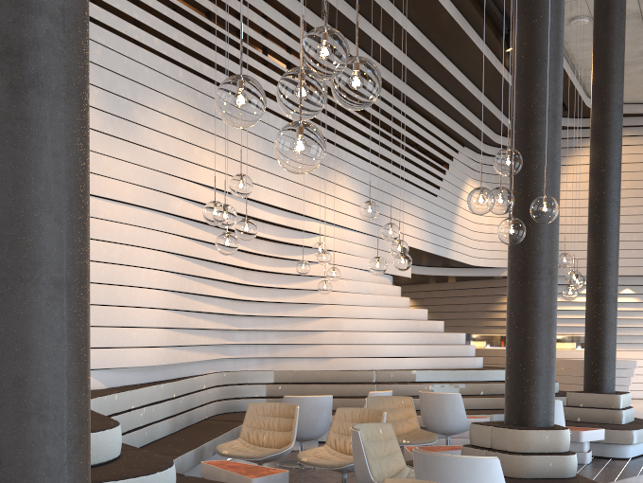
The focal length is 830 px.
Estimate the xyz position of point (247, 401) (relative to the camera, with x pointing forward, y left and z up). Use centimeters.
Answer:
(1066, 97, -206)

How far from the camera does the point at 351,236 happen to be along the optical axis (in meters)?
12.0

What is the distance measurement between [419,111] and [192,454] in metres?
9.20

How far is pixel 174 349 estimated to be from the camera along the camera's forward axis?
828cm

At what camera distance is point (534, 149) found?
21.0 ft

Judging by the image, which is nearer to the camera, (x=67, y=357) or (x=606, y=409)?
(x=67, y=357)

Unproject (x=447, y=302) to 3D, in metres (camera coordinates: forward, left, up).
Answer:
(20.82, -3.14, -1.52)

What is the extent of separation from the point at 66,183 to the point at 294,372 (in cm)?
965

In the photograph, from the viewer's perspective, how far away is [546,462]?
5919 mm

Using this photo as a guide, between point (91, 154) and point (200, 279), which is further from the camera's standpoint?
point (200, 279)

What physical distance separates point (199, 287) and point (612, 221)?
5.13 metres

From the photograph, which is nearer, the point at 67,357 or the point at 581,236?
the point at 67,357

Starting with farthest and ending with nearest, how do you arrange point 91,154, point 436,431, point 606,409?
point 606,409
point 436,431
point 91,154

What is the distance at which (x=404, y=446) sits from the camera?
797cm

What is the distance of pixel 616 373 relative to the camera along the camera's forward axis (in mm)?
17746

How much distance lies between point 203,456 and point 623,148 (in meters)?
13.5

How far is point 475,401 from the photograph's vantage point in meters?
11.3

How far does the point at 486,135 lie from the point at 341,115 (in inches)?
252

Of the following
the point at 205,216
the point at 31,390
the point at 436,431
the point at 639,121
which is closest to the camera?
the point at 31,390

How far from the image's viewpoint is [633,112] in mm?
17730

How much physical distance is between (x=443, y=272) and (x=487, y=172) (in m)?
2.28

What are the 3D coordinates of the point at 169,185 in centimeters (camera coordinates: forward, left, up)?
(802, 143, 52)

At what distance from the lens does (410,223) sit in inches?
562
